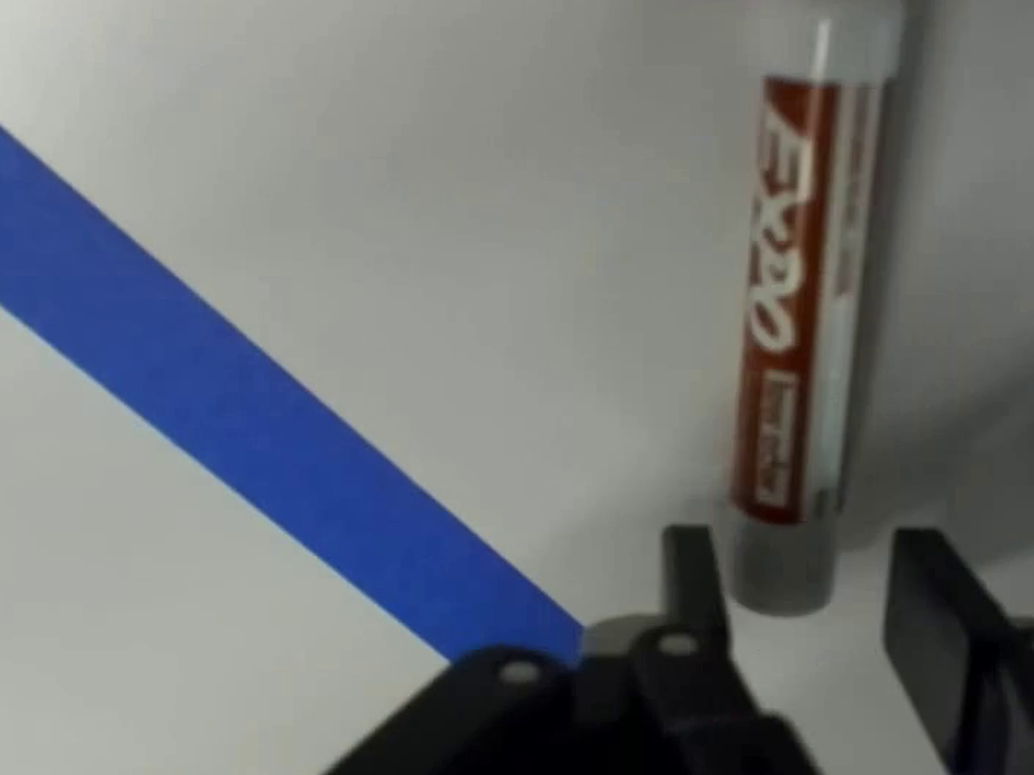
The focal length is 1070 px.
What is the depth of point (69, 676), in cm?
20.0
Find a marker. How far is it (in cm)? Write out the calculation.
Location: (807, 283)
Edges: (747, 270), (863, 285)
Apparent size = √((863 - 747)² + (285 - 270)²) = 117 px
Actual size ≈ 1.7 cm
Depth = focal length × actual size / apparent size = 1070 × 1.7 / 117 = 15.5 cm
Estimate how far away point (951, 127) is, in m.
0.15
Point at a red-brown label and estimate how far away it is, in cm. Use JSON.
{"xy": [773, 431], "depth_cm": 16.2}
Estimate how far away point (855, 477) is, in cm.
17.9
